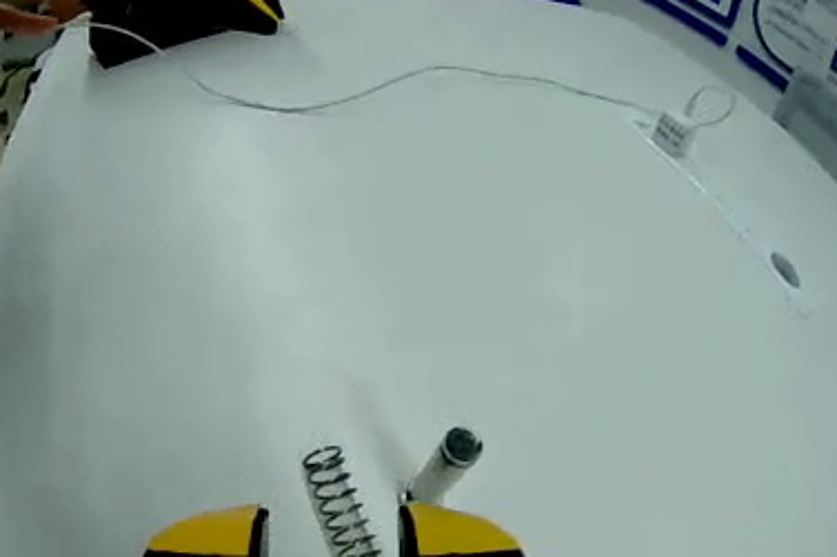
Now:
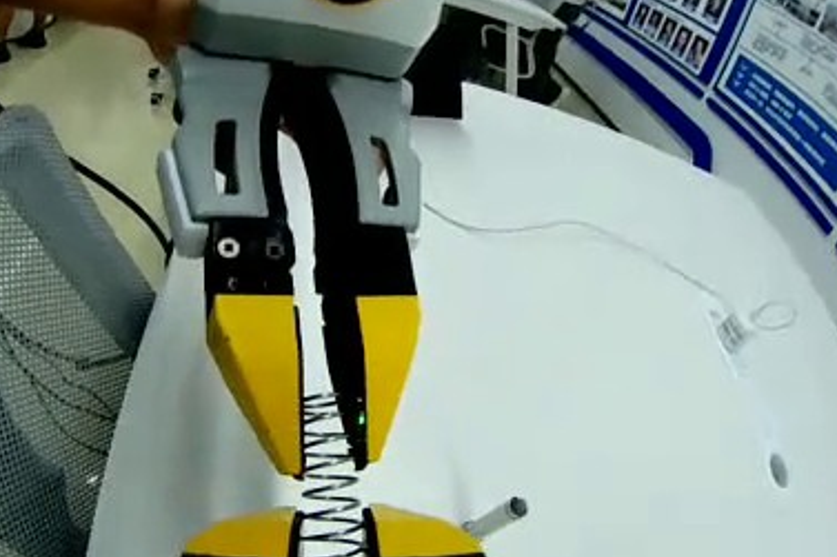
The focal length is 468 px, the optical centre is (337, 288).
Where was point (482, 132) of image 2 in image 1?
[309, 23]
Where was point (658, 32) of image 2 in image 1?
out of view
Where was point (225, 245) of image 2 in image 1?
moved
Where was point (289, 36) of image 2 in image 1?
moved
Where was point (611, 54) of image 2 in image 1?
out of view
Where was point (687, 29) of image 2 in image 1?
out of view
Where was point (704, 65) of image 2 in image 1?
out of view
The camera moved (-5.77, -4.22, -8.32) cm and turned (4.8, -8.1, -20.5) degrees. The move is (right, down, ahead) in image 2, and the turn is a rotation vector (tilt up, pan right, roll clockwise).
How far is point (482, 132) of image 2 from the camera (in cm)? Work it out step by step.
In image 1: (309, 23)
Lens distortion: too large to triangulate
Depth by eye ≈ 59.8 cm
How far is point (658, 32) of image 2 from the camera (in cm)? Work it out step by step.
In image 1: out of view, so can't triangulate
Depth by eye ≈ 233.0 cm
